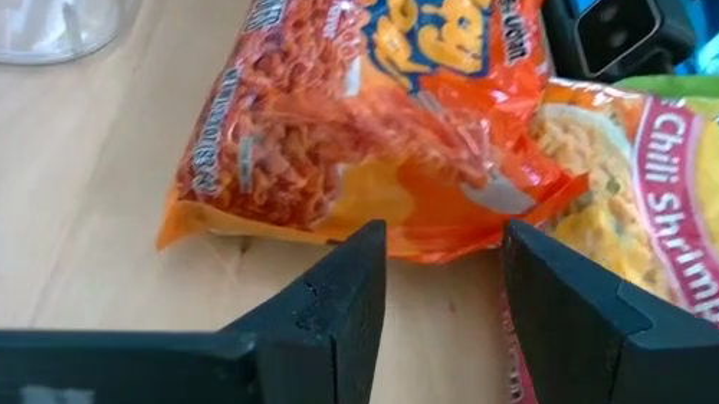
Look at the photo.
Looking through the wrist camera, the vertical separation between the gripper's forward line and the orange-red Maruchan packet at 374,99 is twenty-seven millimetres up.
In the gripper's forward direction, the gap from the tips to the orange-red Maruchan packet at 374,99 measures twenty-five millimetres.
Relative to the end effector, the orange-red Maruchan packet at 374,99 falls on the left.
